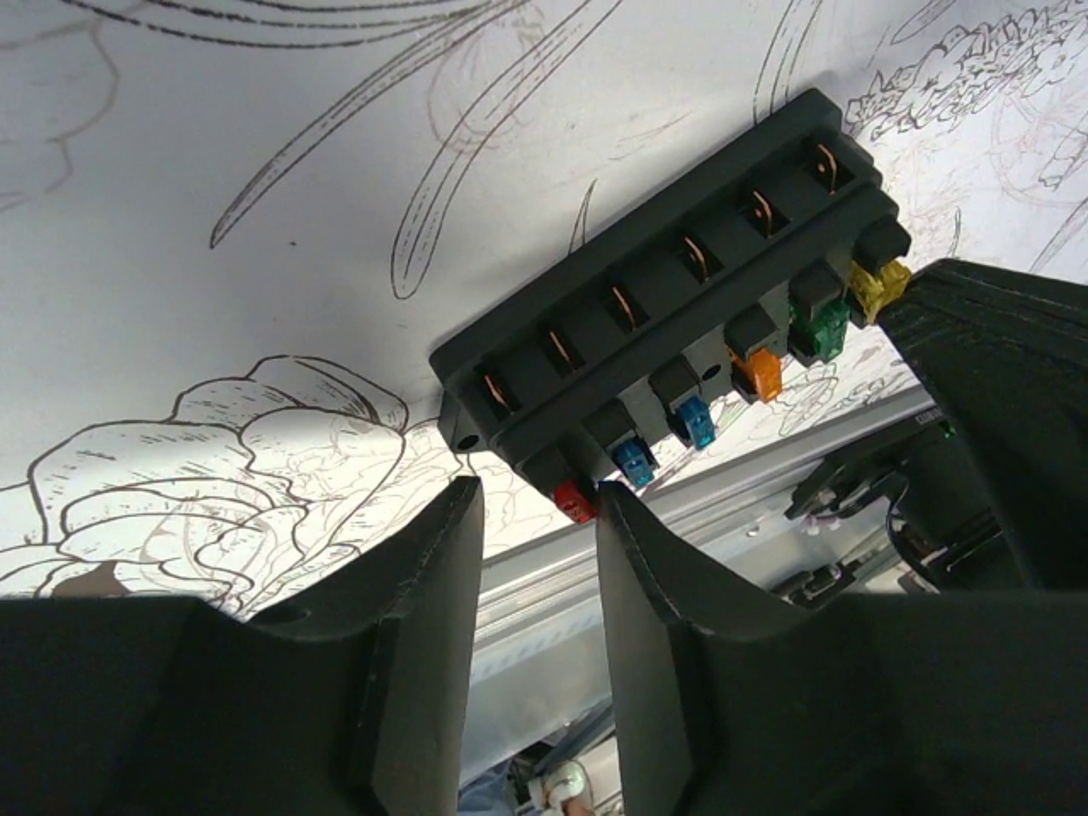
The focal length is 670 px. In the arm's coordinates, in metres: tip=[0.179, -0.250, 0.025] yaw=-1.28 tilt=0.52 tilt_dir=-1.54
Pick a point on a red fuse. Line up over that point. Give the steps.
Red fuse: at (568, 497)
Going straight down, the gripper lands at: (490, 444)
Error right in the picture ≈ 0.006 m
Error up in the picture ≈ 0.013 m, after correcting for the viewing angle (in raw pixels, the point is below the landing spot)
Picture right, in the arm's axes = (cos(yaw), sin(yaw)) = (cos(-1.28), sin(-1.28)) = (0.287, -0.958)
Picture up, in the arm's axes = (-sin(yaw), cos(yaw)) = (0.958, 0.287)
Move = error right · picture right + error up · picture up = 0.006 · (0.287, -0.958) + 0.013 · (0.958, 0.287) = (0.014, -0.002) m
Target = tip + move = (0.179, -0.250) + (0.014, -0.002) = (0.193, -0.252) m
Length of the move = √(0.014² + (-0.002)²) = 0.014 m
Lined up already (within 0.02 m)? 0.014 < 0.02, so yes
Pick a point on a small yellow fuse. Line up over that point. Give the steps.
Small yellow fuse: at (874, 289)
Going straight down, the gripper lands at: (490, 444)
Error right in the picture ≈ 0.075 m
Error up in the picture ≈ 0.038 m
Picture right, in the arm's axes = (cos(yaw), sin(yaw)) = (cos(-1.28), sin(-1.28)) = (0.287, -0.958)
Picture up, in the arm's axes = (-sin(yaw), cos(yaw)) = (0.958, 0.287)
Move = error right · picture right + error up · picture up = 0.075 · (0.287, -0.958) + 0.038 · (0.958, 0.287) = (0.058, -0.061) m
Target = tip + move = (0.179, -0.250) + (0.058, -0.061) = (0.237, -0.311) m
Length of the move = √(0.058² + (-0.061)²) = 0.084 m
Lined up already (within 0.02 m)? 0.084 ≥ 0.02, so no
